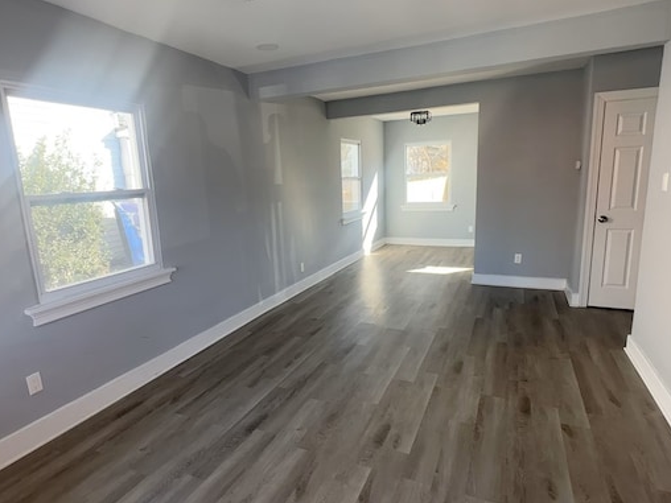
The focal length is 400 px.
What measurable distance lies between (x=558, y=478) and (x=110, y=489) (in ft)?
6.95

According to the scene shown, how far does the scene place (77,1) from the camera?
222 centimetres

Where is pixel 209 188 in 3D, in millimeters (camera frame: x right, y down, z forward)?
(-1098, -549, 3425)

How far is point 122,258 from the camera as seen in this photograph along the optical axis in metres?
2.74

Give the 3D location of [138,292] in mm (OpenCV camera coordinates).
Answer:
(-1406, 292, 2795)

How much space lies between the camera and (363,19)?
2.64 metres

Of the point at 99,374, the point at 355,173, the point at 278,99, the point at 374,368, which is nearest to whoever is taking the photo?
the point at 99,374

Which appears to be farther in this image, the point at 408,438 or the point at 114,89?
the point at 114,89

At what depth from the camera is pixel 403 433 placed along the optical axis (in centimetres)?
224

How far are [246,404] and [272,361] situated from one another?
0.61m

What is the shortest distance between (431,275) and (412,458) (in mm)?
3831

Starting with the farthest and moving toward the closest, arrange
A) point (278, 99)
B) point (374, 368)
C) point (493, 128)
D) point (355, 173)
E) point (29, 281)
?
point (355, 173) → point (493, 128) → point (278, 99) → point (374, 368) → point (29, 281)

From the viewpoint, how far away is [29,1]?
6.98 feet

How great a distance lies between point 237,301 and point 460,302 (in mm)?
2399

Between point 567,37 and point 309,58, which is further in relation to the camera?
point 309,58

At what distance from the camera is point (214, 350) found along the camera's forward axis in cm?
338

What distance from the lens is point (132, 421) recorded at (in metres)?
2.41

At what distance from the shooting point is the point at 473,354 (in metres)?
3.17

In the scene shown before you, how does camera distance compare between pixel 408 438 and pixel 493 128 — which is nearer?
pixel 408 438

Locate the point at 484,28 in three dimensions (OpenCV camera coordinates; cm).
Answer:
(107, -161, 290)

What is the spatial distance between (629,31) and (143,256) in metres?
3.67

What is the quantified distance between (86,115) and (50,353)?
1472mm

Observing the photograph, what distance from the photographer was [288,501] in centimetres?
180
